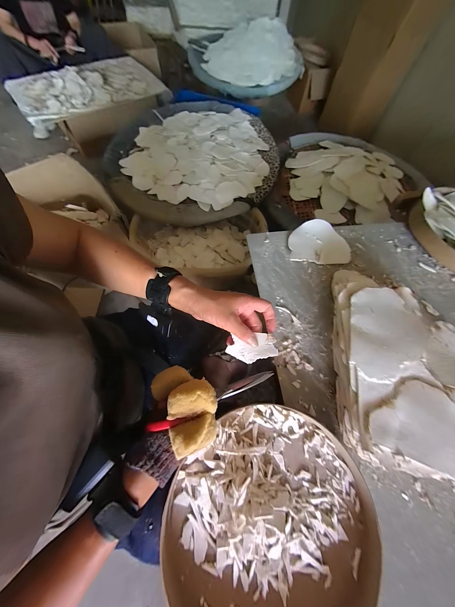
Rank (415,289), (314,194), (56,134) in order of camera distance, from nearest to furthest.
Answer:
(415,289) → (314,194) → (56,134)

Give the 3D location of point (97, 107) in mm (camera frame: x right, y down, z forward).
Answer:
(-855, -1285, 1352)

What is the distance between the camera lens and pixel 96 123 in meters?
1.360

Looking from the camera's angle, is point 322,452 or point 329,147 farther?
point 329,147

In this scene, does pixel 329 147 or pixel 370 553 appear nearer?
pixel 370 553

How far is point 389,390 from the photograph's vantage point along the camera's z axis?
316 millimetres

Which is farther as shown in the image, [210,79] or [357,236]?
[210,79]

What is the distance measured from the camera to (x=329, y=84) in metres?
1.562

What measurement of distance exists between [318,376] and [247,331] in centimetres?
22.0

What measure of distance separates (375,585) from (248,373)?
468 mm

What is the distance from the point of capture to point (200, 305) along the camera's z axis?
0.922 feet

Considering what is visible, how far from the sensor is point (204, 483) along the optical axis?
0.316 meters

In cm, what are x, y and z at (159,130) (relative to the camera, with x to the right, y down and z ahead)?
(-38.5, -98.5, 116.9)

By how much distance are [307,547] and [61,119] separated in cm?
219.4

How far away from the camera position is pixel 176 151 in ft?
3.575

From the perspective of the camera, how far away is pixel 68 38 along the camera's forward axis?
1550 millimetres

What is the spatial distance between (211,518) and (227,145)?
1365 mm

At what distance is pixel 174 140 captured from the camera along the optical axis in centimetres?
111.7

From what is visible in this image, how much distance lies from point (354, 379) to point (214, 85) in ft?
7.618

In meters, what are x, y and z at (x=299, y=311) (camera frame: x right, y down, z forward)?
(0.162, 0.018, 0.460)

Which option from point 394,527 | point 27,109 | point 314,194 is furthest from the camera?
point 27,109

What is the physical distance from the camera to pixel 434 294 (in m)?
0.486

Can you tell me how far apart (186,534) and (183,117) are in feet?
5.507
